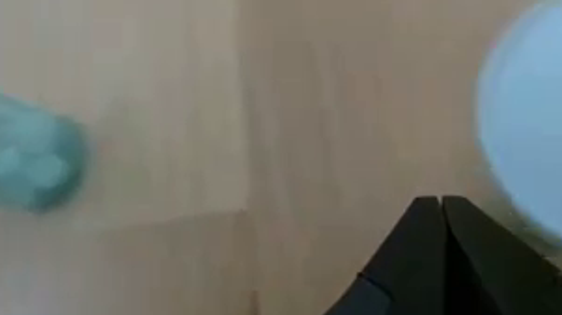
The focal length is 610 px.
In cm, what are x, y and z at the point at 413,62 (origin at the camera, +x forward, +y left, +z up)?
(12.3, -2.8, 2.0)

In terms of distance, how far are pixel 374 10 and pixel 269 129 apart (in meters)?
0.034

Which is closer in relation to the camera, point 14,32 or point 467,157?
point 467,157

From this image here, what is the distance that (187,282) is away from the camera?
134 millimetres

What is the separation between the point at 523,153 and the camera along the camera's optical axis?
0.179ft

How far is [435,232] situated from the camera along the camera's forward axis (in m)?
0.085

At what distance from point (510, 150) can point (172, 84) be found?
0.101 metres

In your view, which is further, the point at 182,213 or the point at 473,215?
the point at 182,213

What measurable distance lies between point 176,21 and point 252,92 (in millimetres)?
27

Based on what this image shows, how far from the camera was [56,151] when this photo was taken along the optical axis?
0.477ft

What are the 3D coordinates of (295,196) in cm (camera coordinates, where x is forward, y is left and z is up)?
(12.8, -0.4, -0.8)

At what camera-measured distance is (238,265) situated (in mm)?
130

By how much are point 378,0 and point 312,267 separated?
5.8cm

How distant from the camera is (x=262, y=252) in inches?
5.07

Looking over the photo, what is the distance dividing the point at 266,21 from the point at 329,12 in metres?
0.015

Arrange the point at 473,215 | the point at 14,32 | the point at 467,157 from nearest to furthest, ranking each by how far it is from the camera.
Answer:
the point at 473,215 → the point at 467,157 → the point at 14,32

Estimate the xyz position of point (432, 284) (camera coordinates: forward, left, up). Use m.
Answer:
(0.069, -0.018, -0.015)

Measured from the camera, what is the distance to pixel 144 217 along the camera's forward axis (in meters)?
0.140

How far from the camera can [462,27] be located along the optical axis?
4.75 inches

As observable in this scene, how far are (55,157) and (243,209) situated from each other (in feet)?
0.148

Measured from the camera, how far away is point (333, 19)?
0.432 feet

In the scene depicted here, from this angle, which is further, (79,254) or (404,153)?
(79,254)

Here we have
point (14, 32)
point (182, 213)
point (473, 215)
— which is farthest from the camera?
point (14, 32)
